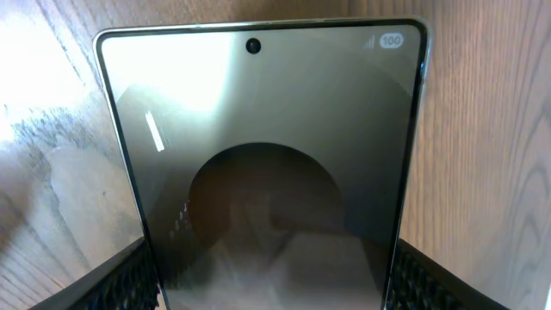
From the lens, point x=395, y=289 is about 8.9 cm away.
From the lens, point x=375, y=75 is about 6.7 cm away.
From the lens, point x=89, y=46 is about 16.1 cm away.
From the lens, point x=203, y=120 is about 7.3 cm away.
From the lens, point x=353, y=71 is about 6.7 cm away.
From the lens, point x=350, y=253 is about 8.9 cm away.
